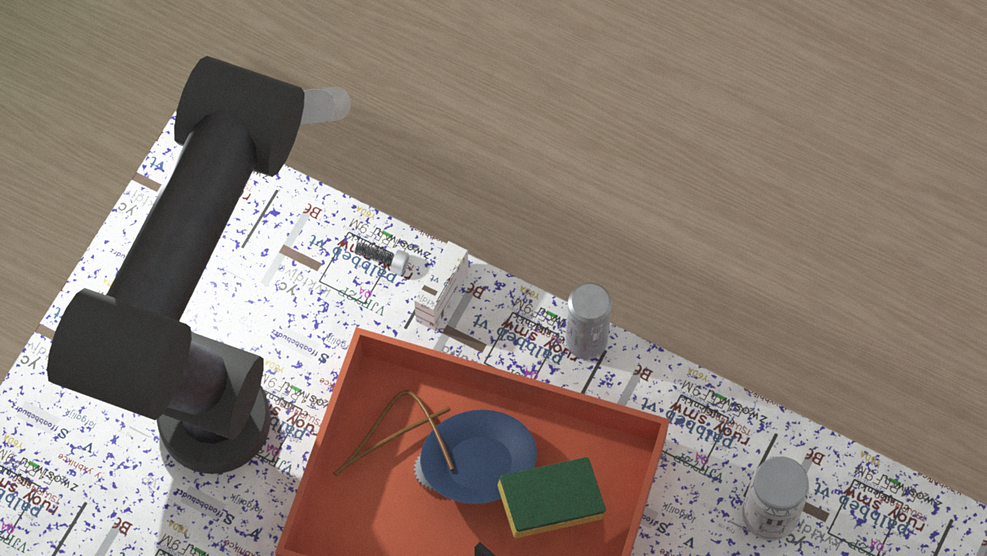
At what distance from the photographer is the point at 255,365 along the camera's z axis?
114.58 inches

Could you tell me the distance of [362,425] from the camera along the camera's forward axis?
306.0 centimetres

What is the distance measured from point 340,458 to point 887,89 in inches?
57.02

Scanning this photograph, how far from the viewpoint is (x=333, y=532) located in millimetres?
3008

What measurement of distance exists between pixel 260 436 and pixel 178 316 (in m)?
0.474

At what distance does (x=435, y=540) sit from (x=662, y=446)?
0.298 m

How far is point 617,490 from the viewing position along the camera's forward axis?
3.029 meters

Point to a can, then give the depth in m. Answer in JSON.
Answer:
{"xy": [588, 320], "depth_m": 2.974}

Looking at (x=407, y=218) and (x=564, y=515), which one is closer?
(x=564, y=515)

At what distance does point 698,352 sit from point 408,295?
2.971 ft

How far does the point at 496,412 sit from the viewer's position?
3.048 m

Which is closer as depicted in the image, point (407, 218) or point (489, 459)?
point (489, 459)

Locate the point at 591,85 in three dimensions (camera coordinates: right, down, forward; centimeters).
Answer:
(16.2, -31.9, 409.8)

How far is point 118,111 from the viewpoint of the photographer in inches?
160.64

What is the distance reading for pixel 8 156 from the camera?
4.049 meters

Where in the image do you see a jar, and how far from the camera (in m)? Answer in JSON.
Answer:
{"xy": [775, 498], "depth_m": 2.890}

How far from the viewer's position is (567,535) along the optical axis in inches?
118.38

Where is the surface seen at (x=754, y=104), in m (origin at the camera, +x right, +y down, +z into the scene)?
(0.431, -0.287, 4.085)

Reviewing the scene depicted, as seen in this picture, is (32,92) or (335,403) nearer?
(335,403)
